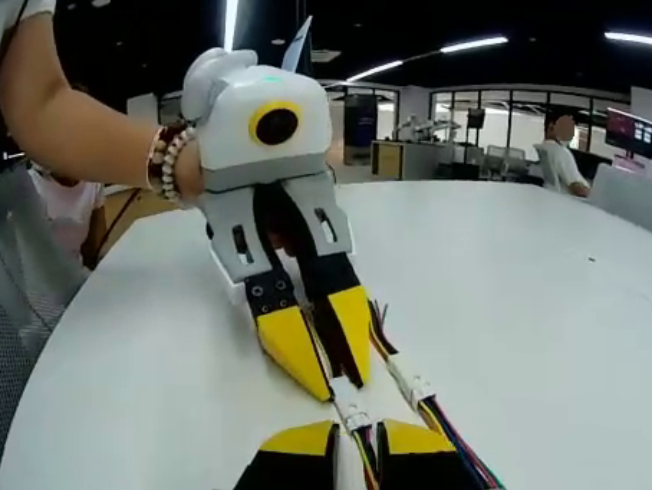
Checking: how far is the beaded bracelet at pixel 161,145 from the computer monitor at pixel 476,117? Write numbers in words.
Five hundred centimetres.
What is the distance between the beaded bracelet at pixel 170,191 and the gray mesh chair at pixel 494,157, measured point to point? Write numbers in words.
Five hundred fifty centimetres.
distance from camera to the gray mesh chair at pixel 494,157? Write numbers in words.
Four hundred forty-seven centimetres.
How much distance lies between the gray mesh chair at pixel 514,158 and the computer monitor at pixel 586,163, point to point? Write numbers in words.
One hundred thirty-one centimetres.
